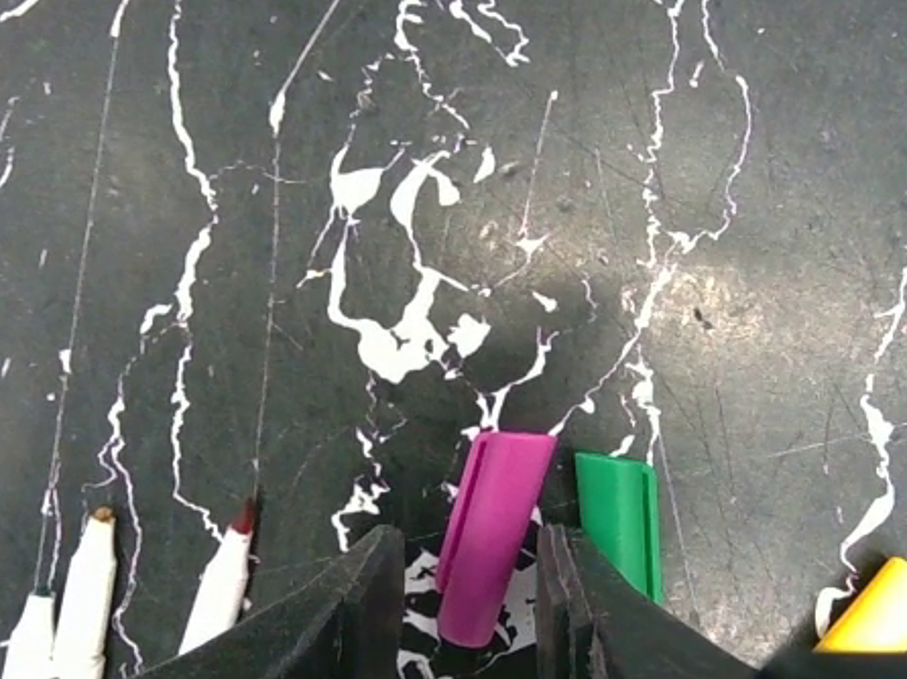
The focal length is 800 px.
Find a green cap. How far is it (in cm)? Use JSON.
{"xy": [621, 521], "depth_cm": 14.2}
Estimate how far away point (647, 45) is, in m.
0.14
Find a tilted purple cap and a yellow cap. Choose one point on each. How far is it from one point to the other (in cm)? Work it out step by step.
Tilted purple cap: at (491, 525), depth: about 14.5 cm
Yellow cap: at (885, 612), depth: about 14.3 cm
Gap across the image: about 7.2 cm
Depth gap = 14.5 - 14.3 = 0.2 cm
Straight-line distance = sqrt(gap across the image^2 + depth gap^2) = sqrt(7.2^2 + 0.2^2) = 7.2 cm
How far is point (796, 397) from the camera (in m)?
0.15
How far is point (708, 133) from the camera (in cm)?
14.1
